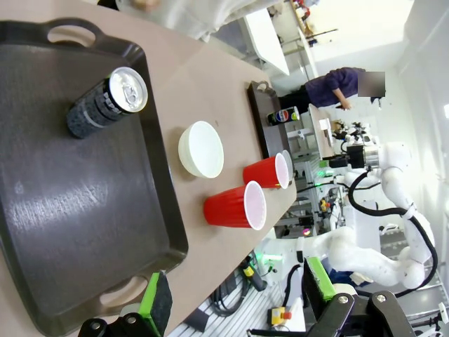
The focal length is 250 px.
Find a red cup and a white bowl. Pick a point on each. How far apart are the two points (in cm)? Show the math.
Red cup: at (239, 207), depth ~ 45.6 cm
White bowl: at (200, 147), depth ~ 47.3 cm
Offset in the image plane ~ 13.2 cm
Depth offset = 47.3 - 45.6 = 1.7 cm
Distance = sqrt(offset in the image plane**2 + depth offset**2) = sqrt(13.2**2 + 1.7**2) = 13.3 cm
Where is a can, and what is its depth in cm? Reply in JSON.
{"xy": [119, 96], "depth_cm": 23.1}
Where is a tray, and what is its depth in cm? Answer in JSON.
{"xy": [91, 220], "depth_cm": 29.9}
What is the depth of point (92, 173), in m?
0.31
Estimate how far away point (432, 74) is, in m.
2.64
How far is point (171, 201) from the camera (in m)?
0.41
